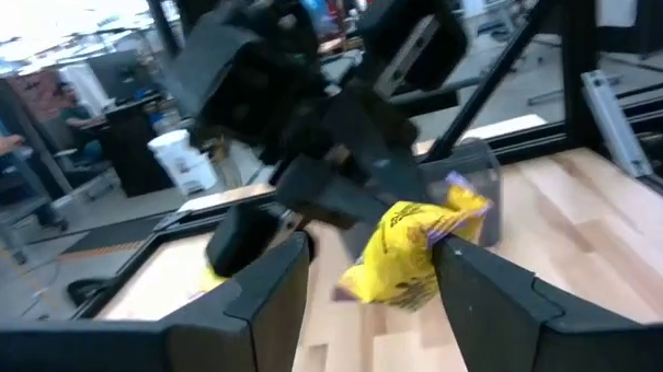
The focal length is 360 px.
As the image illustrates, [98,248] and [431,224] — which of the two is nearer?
[431,224]

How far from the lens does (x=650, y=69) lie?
274.9 centimetres

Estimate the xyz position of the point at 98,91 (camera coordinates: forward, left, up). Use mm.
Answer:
(3804, 2482, 1009)

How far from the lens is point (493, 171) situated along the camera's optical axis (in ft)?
1.238

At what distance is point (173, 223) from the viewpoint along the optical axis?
0.689m

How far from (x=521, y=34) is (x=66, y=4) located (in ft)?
16.642

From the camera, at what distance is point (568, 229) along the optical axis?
14.46 inches

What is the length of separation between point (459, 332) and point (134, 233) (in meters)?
3.644

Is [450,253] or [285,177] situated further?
[285,177]

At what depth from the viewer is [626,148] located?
16.64 inches

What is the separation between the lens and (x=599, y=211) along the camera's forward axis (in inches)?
14.80

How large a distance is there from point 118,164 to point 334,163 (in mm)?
4470

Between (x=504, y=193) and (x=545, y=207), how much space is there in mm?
59

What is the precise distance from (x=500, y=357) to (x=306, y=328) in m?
0.317

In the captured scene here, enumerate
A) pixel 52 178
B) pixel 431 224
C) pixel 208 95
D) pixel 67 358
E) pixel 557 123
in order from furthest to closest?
pixel 52 178
pixel 557 123
pixel 208 95
pixel 431 224
pixel 67 358

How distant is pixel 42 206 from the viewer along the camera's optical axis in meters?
3.898

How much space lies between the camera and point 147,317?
465 millimetres

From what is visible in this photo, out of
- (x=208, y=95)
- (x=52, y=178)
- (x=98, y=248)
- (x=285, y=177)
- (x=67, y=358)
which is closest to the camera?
(x=67, y=358)

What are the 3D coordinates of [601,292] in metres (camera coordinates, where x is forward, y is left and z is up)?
(0.290, -0.227, -0.090)

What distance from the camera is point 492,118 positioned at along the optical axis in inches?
111.43

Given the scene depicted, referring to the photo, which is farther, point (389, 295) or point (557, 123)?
point (557, 123)

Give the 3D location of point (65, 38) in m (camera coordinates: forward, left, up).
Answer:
(4.031, 2.998, 1.661)

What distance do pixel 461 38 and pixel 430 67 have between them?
0.072ft
